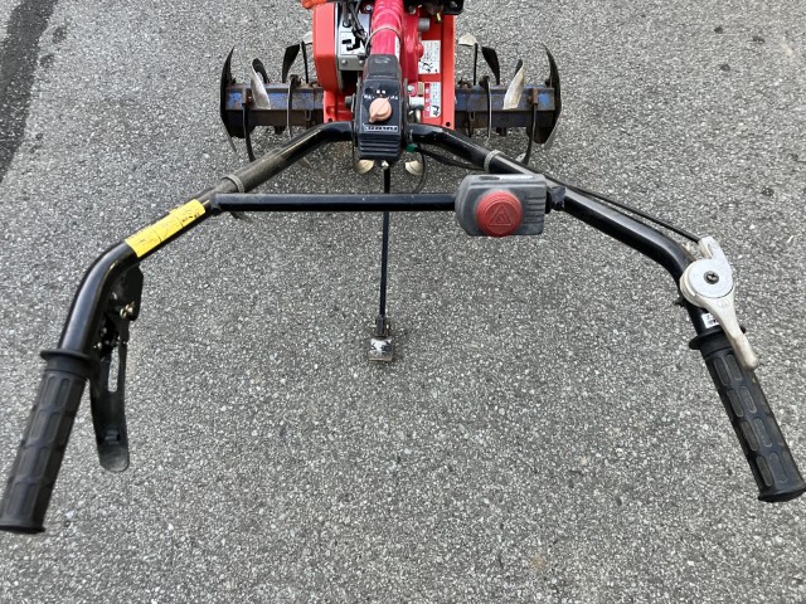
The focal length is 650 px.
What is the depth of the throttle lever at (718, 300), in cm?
58.0
